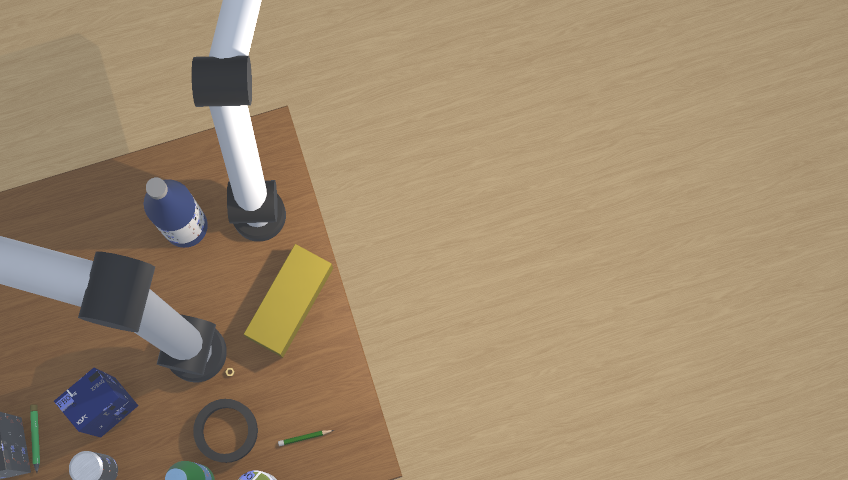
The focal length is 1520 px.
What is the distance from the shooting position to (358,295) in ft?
10.622

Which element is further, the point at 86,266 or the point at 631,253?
the point at 631,253

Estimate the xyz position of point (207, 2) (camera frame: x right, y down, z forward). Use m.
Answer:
(-0.477, -0.523, 3.353)

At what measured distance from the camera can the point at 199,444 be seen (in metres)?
2.483

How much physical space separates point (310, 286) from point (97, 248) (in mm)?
374

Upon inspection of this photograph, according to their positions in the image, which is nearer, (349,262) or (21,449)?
(21,449)

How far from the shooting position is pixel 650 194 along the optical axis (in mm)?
3283

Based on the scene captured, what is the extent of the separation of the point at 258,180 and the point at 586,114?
45.36 inches

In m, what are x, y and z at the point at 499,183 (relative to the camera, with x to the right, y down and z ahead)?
(0.163, -0.122, 3.284)

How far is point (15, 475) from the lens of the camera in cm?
248.5

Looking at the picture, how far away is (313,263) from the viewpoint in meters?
2.509

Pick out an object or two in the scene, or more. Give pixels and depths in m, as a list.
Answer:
- marker (35,436): 2.496 m
- box (288,300): 2.498 m

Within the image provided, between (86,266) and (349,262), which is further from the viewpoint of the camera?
(349,262)

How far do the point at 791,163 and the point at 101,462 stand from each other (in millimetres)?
1676

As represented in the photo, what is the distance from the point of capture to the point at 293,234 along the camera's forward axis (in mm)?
2572

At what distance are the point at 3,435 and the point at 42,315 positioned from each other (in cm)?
24.9

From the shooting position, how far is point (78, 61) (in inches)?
130.94

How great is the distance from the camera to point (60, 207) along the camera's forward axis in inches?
101.45
